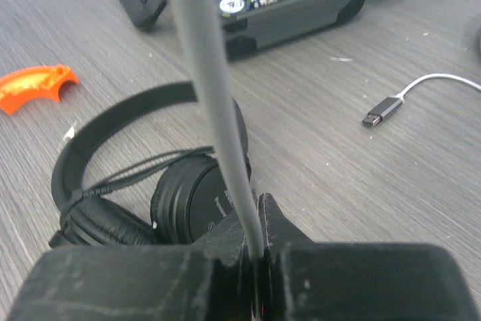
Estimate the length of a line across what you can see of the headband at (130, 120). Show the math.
Real size ≈ 13.1 cm
Edges: (51, 183), (179, 83)
Apparent size = √((179 - 51)² + (183 - 83)²) = 162 px
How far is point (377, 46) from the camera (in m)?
0.34
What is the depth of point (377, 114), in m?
0.27
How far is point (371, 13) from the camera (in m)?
0.38
